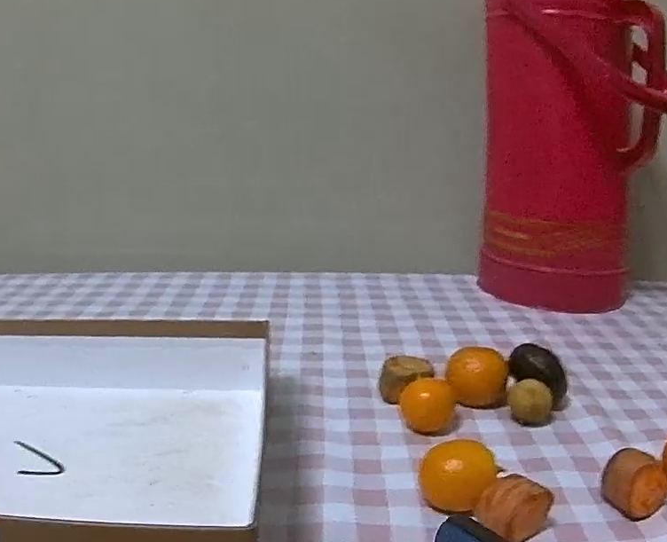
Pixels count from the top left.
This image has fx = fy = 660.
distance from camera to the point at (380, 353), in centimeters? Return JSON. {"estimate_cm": 46.8}
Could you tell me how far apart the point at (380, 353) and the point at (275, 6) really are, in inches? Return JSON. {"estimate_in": 15.4}
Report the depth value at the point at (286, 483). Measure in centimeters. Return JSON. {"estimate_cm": 29.8}
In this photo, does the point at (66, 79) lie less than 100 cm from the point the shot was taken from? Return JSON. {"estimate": true}
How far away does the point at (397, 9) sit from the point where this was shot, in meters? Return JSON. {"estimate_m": 0.657}
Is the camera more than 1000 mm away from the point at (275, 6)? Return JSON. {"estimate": false}
